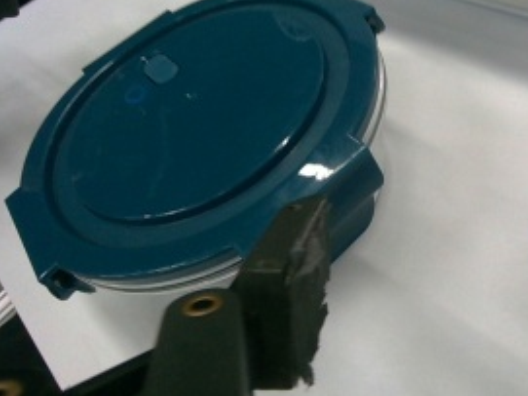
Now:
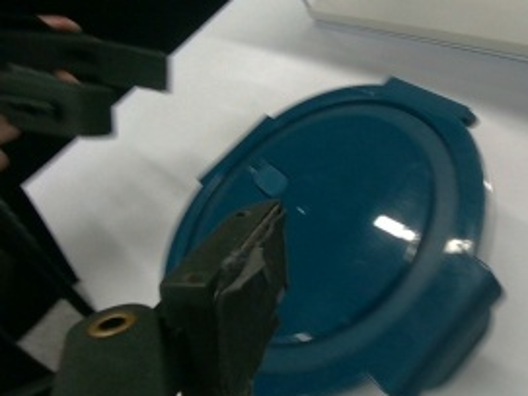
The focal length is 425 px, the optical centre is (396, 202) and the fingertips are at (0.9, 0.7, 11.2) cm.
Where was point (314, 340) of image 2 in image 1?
[186, 216]
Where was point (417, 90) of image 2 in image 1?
out of view
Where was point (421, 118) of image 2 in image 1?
[325, 16]
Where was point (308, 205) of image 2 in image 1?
[196, 92]
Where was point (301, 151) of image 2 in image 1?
[197, 43]
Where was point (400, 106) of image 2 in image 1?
[306, 4]
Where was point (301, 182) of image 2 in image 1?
[191, 71]
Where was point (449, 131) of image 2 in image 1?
[350, 28]
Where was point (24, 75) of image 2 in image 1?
out of view
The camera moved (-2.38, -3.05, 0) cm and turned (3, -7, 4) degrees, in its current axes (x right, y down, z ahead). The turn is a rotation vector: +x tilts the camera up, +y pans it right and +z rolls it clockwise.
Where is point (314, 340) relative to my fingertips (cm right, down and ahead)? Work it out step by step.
In image 1: (186, 216)
Lens distortion: small
Without the rotation = (186, 216) rotated by (-3, 7, -4) degrees = (249, 249)
Parallax in y = 249 − 340 = -91 px
Pixels from centre = 249 − 202 = 47 px
Depth = (focal length × move down − pixels from centre × move ahead) / parallax = (425 × (-3.05) − 47 × 0) / (-91) = (-1296.25 − 0) / (-91) = -1296.25 / (-91) = 14.2 cm
Right of the camera = (x − centre x) × depth / focal length = (314 − 396) × 14.2 / 425 = -2.7 cm
Down from the camera = (y − centre y) × depth / focal length = (340 − 202) × 14.2 / 425 = 4.6 cm
From the fingertips = (right, down, depth) − fingertips = (-2.7, 4.6, 14.2) − (0.9, 0.7, 11.2) = (-3.6, 3.9, 3.0) cm
Between the fingers? no
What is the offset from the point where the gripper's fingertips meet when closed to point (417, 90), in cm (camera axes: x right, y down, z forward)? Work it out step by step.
In image 1: out of view, so can't triangulate
Depth ≈ 19.4 cm
Right of the camera = (x − centre x) × depth / focal length = (417 − 396) × 19.4 / 425 = 1.0 cm
Down from the camera = (y − centre y) × depth / focal length = (90 − 202) × 19.4 / 425 = -5.1 cm
From the fingertips = (right, down, depth) − fingertips = (1.0, -5.1, 19.4) − (0.9, 0.7, 11.2) = (0.1, -5.8, 8.2) cm
Between the fingers? no
